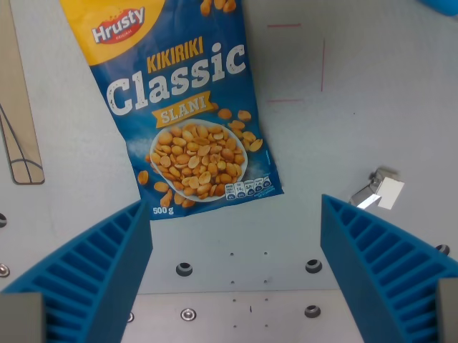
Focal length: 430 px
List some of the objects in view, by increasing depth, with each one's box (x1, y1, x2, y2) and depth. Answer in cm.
blue peanut bag: [61, 0, 283, 219], 35.9 cm
brown wooden board: [0, 0, 44, 184], 40.8 cm
small metal bracket: [349, 168, 404, 209], 41.7 cm

